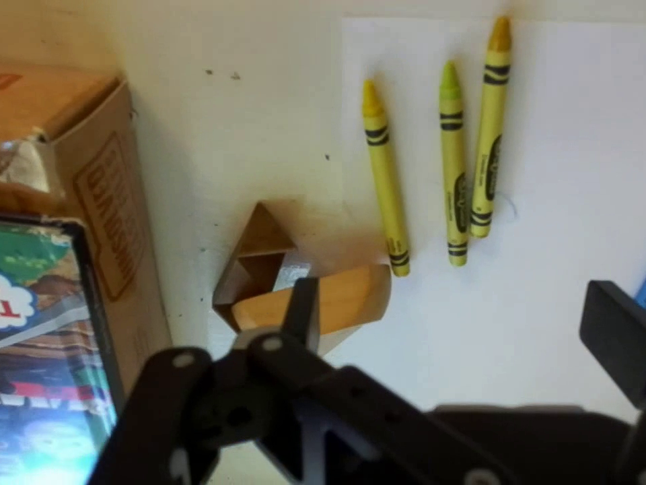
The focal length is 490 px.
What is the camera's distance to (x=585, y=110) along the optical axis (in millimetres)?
181

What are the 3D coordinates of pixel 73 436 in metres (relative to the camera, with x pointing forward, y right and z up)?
(0.216, -0.105, -0.082)

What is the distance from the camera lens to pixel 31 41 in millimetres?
179

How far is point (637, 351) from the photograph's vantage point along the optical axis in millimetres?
124

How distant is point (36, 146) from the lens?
14.4 centimetres

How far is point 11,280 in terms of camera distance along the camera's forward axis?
0.533ft

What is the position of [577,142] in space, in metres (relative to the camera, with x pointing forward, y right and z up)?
(0.189, 0.101, 0.040)

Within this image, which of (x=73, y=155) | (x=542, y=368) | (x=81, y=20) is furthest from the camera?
(x=542, y=368)

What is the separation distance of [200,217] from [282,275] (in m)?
0.047

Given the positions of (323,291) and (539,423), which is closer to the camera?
(539,423)

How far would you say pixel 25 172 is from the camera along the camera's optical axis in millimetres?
150

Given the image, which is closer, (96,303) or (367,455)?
(367,455)

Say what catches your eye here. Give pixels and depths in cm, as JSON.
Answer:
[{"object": "brown wooden block", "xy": [352, 292], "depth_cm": 20.6}]

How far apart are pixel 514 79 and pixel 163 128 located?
0.134m

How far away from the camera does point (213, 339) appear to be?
0.270m

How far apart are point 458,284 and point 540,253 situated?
0.041 metres

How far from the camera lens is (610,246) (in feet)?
0.719

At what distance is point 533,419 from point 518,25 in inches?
5.24
